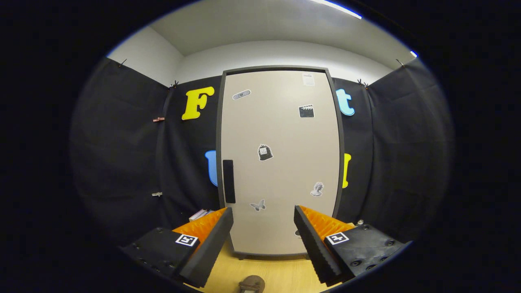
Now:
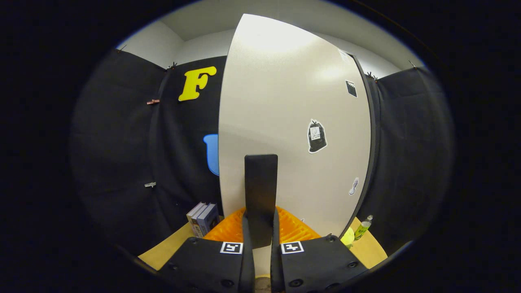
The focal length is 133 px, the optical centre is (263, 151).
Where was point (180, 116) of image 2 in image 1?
[184, 134]
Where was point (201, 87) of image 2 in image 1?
[201, 107]
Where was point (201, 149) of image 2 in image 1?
[203, 164]
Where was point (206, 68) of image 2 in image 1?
[205, 89]
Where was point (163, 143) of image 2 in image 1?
[170, 157]
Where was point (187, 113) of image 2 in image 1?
[190, 132]
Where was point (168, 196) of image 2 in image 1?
[174, 204]
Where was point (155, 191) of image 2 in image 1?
[161, 200]
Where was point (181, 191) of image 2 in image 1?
[185, 200]
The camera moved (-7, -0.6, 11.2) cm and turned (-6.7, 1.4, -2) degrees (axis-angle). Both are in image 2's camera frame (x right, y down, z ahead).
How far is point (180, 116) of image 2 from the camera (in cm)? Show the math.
Same point in image 1: (184, 134)
Lens distortion: too large to triangulate
Depth ≈ 70.3 cm
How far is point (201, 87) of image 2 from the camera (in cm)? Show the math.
Same point in image 1: (201, 107)
Lens distortion: too large to triangulate
Depth ≈ 69.0 cm
